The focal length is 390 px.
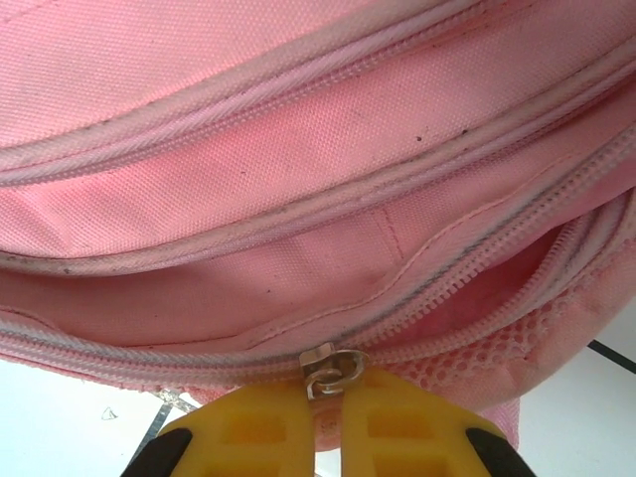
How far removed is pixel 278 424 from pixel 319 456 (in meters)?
0.10

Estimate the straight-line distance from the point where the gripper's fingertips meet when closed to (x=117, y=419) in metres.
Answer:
0.10

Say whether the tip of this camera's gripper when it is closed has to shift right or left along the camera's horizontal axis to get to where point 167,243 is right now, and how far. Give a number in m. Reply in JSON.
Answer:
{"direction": "left", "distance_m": 0.032}

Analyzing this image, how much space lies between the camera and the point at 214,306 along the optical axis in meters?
0.09

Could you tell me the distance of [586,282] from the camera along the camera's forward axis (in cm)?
8.9

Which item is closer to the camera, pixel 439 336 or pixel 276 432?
pixel 276 432

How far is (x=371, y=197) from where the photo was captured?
77 millimetres

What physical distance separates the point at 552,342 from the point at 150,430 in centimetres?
14.1

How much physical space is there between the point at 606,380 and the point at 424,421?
5.24 inches

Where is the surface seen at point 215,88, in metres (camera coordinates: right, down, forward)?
(-0.018, -0.027, 0.068)

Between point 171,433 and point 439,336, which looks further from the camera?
point 439,336

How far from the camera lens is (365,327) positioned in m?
0.08

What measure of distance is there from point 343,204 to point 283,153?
0.01m

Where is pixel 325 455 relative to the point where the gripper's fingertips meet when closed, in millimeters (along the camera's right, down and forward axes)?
(1, 47, 57)

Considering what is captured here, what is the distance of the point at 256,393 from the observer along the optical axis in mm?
76

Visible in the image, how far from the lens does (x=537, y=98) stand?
0.243 ft

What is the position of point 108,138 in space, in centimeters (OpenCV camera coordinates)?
(-3.8, -1.9, 7.1)

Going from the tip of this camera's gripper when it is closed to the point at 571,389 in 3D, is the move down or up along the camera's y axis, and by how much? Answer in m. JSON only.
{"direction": "down", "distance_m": 0.024}

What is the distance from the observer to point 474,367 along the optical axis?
91 millimetres

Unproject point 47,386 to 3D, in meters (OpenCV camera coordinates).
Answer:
(-0.103, 0.054, 0.148)

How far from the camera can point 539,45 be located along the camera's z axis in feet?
0.23

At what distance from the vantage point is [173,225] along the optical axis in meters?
0.08

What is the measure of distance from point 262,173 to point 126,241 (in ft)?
0.10
